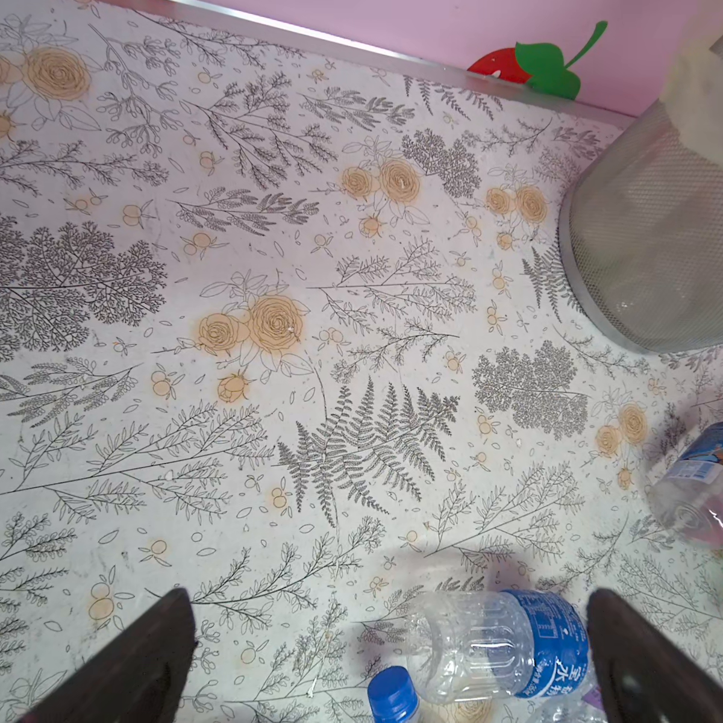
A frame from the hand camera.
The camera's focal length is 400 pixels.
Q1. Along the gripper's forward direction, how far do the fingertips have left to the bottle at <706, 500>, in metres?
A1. About 0.221 m, forward only.

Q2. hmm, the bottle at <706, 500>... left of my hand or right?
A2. Easy: right.

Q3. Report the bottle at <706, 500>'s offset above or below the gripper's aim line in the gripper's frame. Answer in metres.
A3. Move 0.177 m down.

